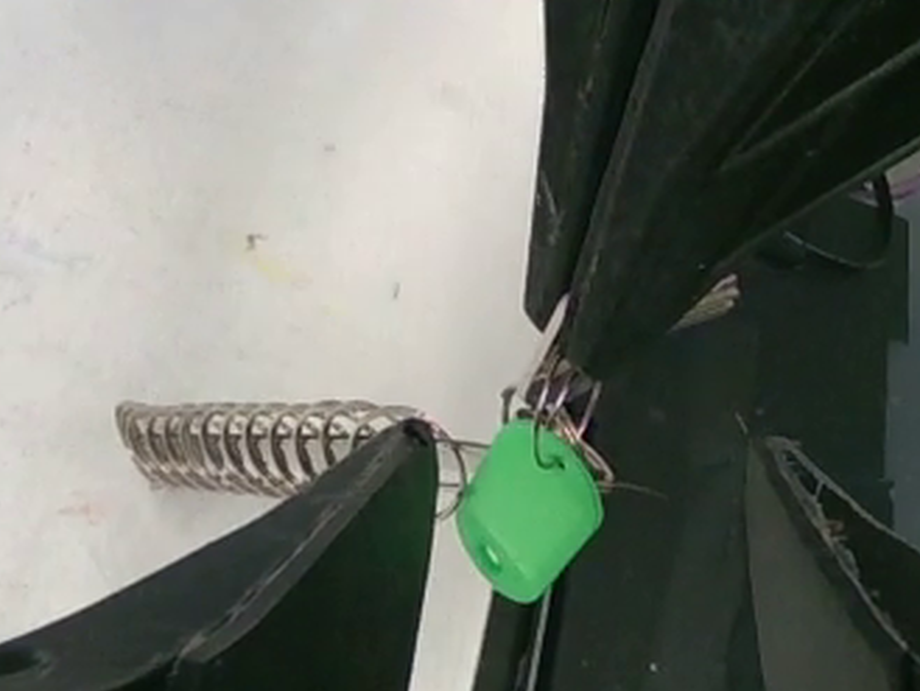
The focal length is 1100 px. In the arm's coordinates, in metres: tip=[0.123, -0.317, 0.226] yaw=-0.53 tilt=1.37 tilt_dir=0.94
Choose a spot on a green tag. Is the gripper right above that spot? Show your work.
Green tag: pixel (529, 510)
Where the gripper would land: (531, 493)
Offset right in the picture ~ 0.000 m
Offset up in the picture ~ -0.002 m
Picture right, in the arm's axes = (cos(yaw), sin(yaw)) = (cos(-0.53), sin(-0.53)) = (0.863, -0.506)
Picture up, in the arm's axes = (-sin(yaw), cos(yaw)) = (0.506, 0.863)
Move = offset right * picture right + offset up * picture up = 0.000 * (0.863, -0.506) + (-0.002) * (0.506, 0.863) = (-0.001, -0.002) m
Goal = tip + move = (0.123, -0.317) + (-0.001, -0.002) = (0.122, -0.319) m
Length of the move = sqrt((-0.001)**2 + (-0.002)**2) = 0.002 m
Lined up (within 0.02 m)? 0.002 < 0.02, so yes
